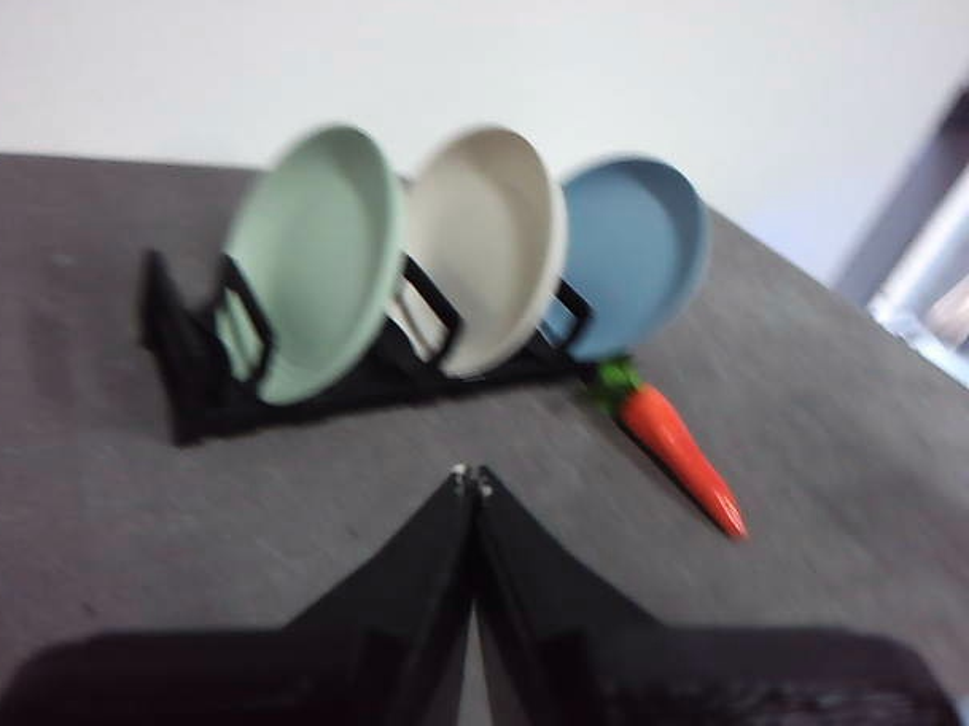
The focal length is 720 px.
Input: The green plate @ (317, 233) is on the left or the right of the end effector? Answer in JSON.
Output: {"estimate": "left"}
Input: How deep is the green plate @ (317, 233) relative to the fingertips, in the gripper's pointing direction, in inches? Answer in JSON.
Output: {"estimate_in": 16.3}
